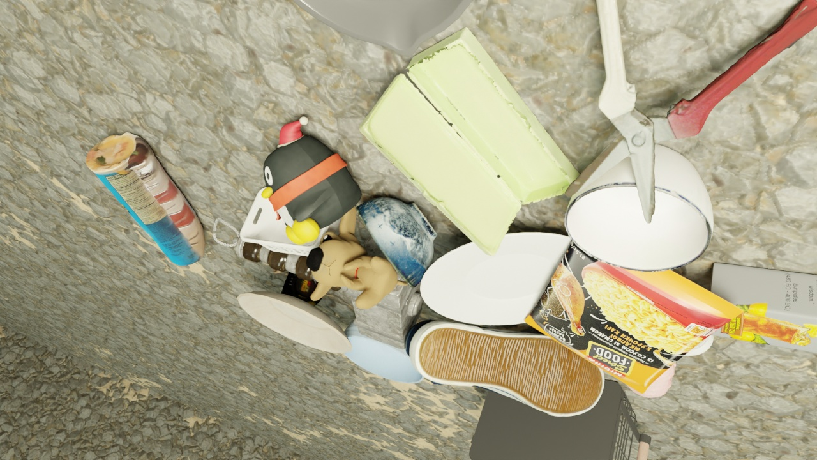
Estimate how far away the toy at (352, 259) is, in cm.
68.3
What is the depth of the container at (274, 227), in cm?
75.7
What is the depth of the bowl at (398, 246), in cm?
67.3
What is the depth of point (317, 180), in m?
0.599
